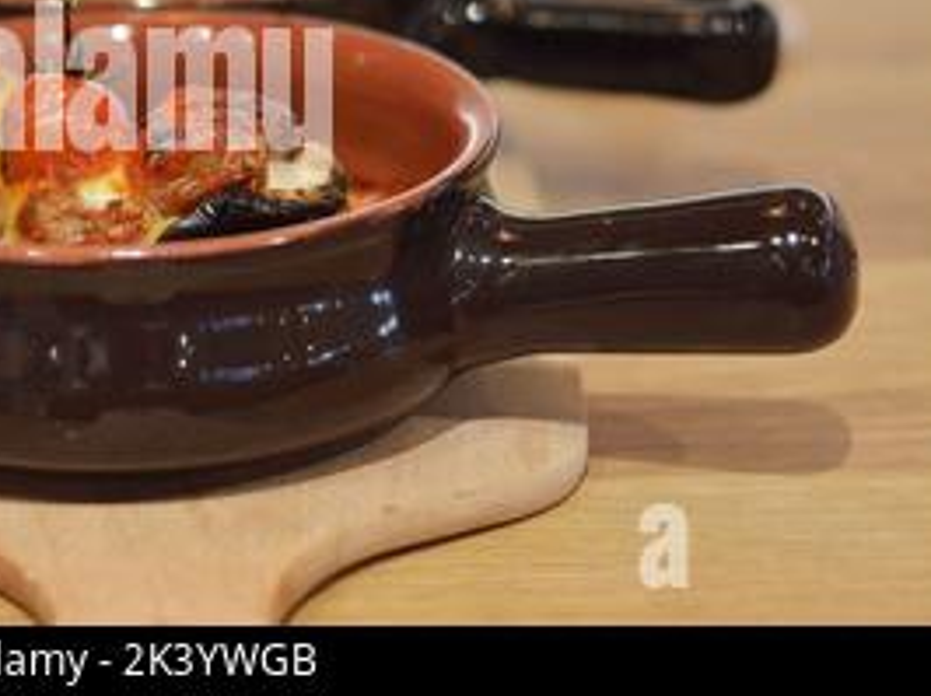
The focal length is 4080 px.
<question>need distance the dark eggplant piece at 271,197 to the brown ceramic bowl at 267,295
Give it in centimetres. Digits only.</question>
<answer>3.0</answer>
